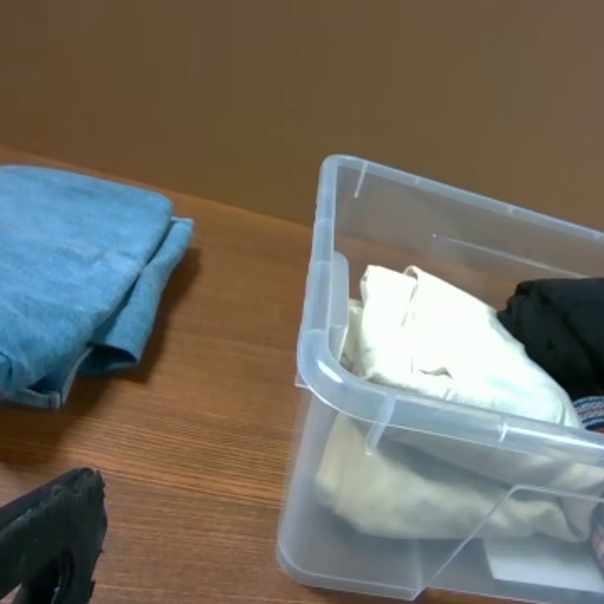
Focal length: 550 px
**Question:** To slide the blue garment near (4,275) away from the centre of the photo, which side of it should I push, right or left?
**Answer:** right

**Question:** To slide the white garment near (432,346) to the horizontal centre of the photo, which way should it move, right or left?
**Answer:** left

